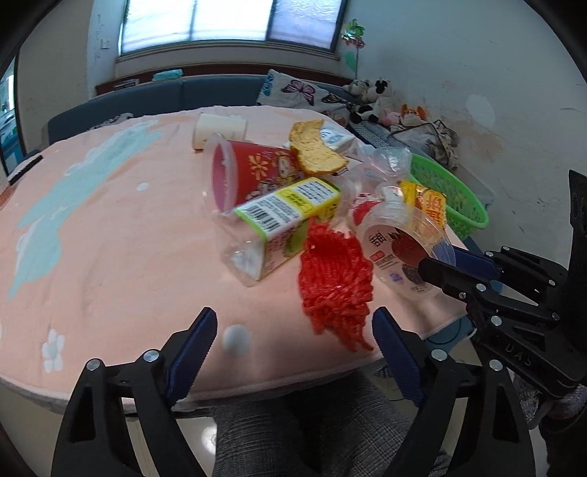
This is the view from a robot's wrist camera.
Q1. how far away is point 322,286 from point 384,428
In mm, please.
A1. 211 millimeters

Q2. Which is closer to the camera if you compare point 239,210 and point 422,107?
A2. It looks like point 239,210 is nearer.

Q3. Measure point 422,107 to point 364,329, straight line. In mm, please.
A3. About 1421 millimeters apart.

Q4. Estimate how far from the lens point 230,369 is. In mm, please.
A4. That's 136 millimeters.

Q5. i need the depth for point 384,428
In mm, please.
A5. 189 millimeters.

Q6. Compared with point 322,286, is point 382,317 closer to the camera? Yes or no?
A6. yes

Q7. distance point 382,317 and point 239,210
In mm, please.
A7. roughly 118 millimeters

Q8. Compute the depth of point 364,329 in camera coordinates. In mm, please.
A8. Roughly 170 millimeters from the viewpoint.

